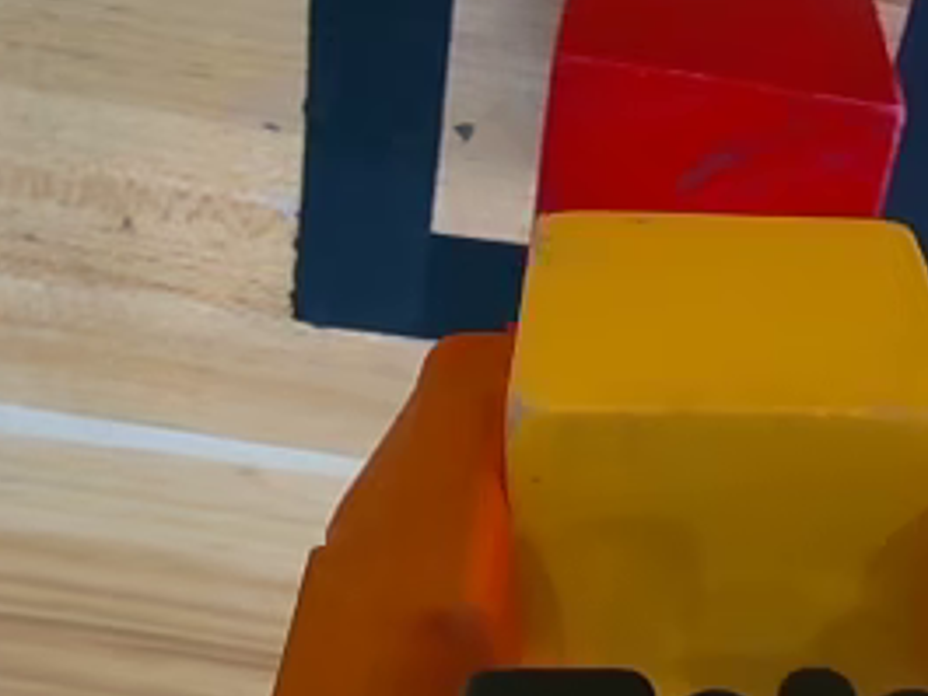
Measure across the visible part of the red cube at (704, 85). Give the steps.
Actual size ≈ 3.9 cm
Edges: (550, 74), (902, 100)
Size in the image = √((902 - 550)² + (100 - 74)²) = 353 px
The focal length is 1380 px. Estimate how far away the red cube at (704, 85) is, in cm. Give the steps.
Distance = focal length × actual size / size in the image = 1380 × 3.9 / 353 = 15.2 cm
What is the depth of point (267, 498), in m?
0.24
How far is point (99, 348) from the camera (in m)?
0.22
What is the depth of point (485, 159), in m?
0.20
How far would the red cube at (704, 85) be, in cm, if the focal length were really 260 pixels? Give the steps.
Distance = focal length × actual size / size in the image = 260 × 3.9 / 353 = 2.9 cm
